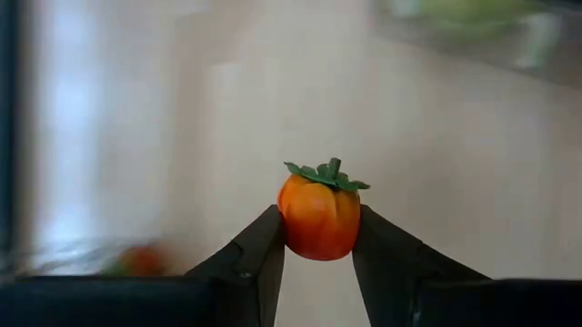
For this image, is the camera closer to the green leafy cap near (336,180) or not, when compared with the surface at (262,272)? nope
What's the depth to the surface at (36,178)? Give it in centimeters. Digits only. 30.1
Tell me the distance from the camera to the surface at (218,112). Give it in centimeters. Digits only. 23.6
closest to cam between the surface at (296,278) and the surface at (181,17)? surface at (296,278)
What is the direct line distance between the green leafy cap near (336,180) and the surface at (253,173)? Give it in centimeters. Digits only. 13.9
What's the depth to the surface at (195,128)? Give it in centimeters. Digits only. 24.3
